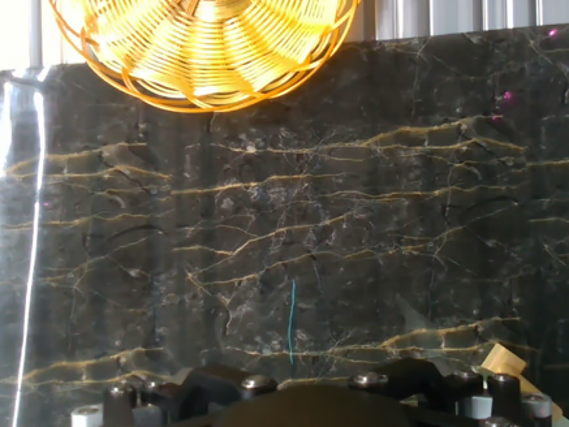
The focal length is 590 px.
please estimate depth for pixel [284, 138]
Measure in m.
0.418 m

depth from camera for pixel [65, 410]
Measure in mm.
427 mm

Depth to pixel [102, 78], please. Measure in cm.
42.3 cm

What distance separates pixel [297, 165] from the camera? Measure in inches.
16.4 in

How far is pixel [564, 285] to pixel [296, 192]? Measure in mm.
202 mm

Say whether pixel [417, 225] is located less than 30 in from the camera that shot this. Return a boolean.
true

